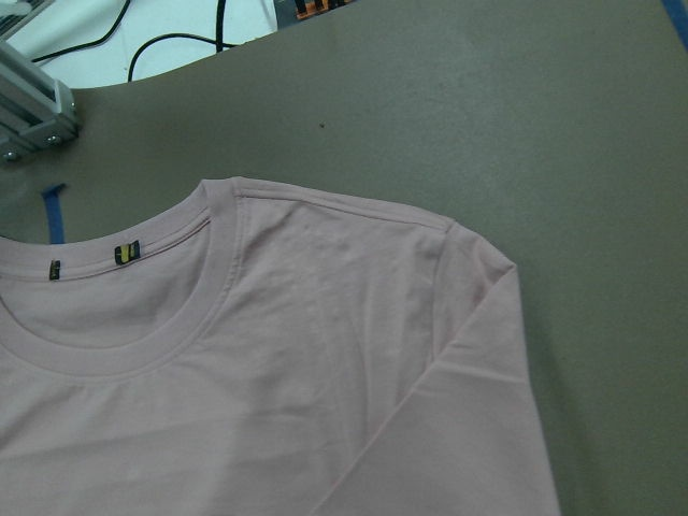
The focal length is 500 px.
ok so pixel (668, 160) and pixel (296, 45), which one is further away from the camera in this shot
Pixel (296, 45)
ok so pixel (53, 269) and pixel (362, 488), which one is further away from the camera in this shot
Pixel (53, 269)
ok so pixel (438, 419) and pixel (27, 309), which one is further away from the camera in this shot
Pixel (27, 309)
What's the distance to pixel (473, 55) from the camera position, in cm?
30cm
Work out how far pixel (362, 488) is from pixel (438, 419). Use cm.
5cm
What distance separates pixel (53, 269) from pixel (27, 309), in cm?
3cm
